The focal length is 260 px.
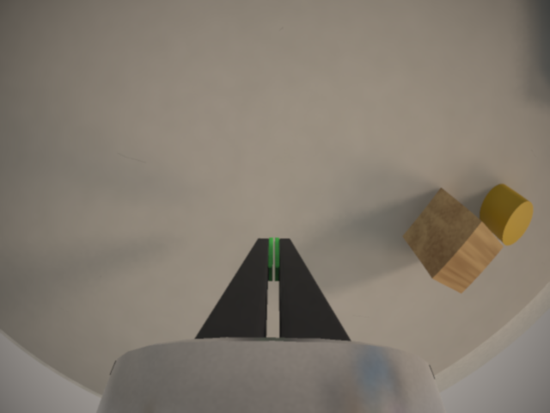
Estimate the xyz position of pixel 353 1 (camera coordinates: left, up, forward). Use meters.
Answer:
(-0.039, 0.101, 0.094)

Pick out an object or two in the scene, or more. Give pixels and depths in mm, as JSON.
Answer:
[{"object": "cylinder", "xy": [506, 213], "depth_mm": 129}, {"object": "block", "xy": [451, 242], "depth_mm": 122}]

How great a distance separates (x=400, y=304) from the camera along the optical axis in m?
0.201

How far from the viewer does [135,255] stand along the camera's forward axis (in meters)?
0.160

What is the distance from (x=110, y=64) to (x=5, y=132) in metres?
0.112

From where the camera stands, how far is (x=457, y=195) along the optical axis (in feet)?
0.490

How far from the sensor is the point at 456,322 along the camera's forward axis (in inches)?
9.28

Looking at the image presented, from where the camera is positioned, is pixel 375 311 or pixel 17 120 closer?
pixel 17 120

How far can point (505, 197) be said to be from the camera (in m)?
0.134

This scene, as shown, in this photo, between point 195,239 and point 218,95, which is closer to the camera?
point 218,95

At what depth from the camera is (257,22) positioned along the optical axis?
9.9 cm

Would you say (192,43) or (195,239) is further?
(195,239)

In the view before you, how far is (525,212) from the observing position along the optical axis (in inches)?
4.89

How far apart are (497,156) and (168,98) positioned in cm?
21.8

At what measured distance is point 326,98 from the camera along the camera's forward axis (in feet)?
0.389

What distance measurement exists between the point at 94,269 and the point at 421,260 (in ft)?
0.784

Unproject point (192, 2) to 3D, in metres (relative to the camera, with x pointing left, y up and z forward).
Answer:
(0.039, 0.098, 0.091)

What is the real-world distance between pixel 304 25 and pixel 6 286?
0.413 meters
